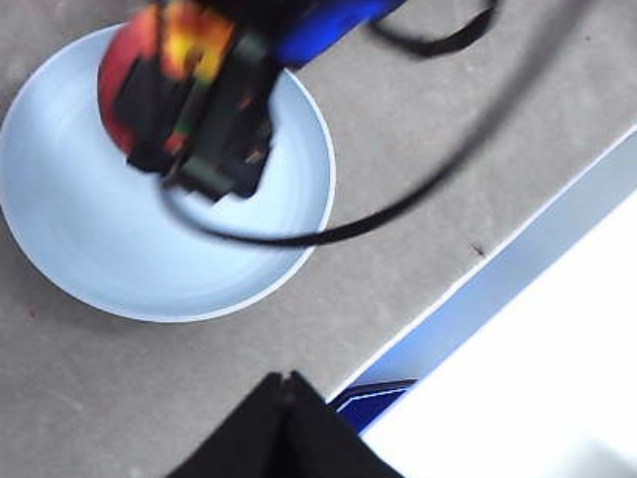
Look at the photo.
Prompt: Does the plate at column 88, row 238 sit beyond the 17 cm mark from the camera?
Response: yep

Prompt: Does the spot at pixel column 42, row 310 sit beyond the 20 cm mark from the camera?
Response: yep

Prompt: Does the spot at pixel column 175, row 28 sit beyond the 55 cm mark from the camera?
Response: nope

